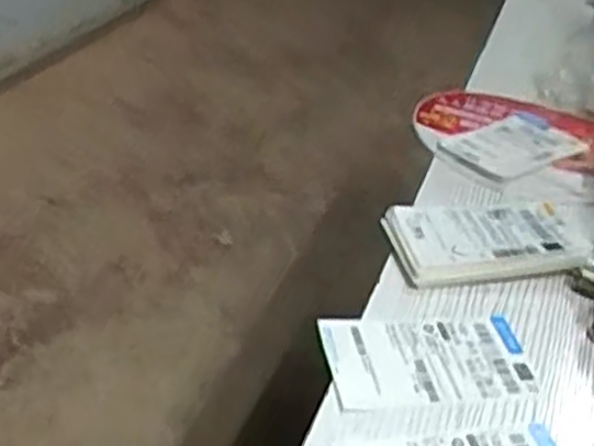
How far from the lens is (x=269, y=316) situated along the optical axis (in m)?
1.55

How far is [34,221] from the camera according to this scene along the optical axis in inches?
66.28

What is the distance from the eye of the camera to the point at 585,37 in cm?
86.9

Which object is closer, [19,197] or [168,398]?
[168,398]

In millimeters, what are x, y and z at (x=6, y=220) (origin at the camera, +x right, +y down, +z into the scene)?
(-599, -6, 1655)

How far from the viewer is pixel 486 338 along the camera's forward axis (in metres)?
0.52

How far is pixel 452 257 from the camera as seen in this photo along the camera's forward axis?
566 millimetres

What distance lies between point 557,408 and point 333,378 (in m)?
0.14

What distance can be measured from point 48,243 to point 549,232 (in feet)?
4.04

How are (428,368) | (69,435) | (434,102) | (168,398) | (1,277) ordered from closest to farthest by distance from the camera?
(428,368)
(434,102)
(69,435)
(168,398)
(1,277)

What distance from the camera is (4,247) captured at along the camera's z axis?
5.212 feet

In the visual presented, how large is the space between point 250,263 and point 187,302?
164mm

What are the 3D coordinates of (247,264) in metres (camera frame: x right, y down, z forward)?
(-0.103, 0.086, 1.665)

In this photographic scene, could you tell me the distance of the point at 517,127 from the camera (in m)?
0.79

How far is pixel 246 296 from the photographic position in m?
1.58

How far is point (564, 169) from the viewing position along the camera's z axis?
71.9 centimetres

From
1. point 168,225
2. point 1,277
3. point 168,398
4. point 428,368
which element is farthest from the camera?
point 168,225

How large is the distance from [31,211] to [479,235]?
4.283 feet

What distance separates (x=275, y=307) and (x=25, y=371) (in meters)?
0.49

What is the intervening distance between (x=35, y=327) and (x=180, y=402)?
0.32 meters

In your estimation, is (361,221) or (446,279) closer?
(446,279)

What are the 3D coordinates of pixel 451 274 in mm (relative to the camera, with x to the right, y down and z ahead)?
(111, 37, 565)

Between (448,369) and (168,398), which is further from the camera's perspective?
(168,398)
